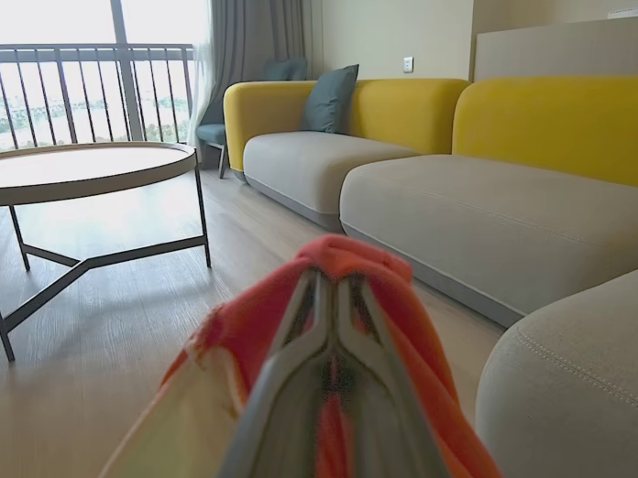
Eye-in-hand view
[request] Looking at this photo, what's the depth of pixel [543, 374]?
[reply] 55.7 cm
[request] Camera-to-pixel [383, 38] range?
[reply] 267.5 cm
[request] I want to know how far pixel [136, 370] is from the camera.
[reply] 113.3 cm
[request] Which is nearer to the camera, would you say: pixel [485, 288] or pixel [394, 34]?
[reply] pixel [485, 288]
[request] I'm trying to tell which is farther from the camera, pixel [605, 380] or pixel [149, 229].
[reply] pixel [149, 229]
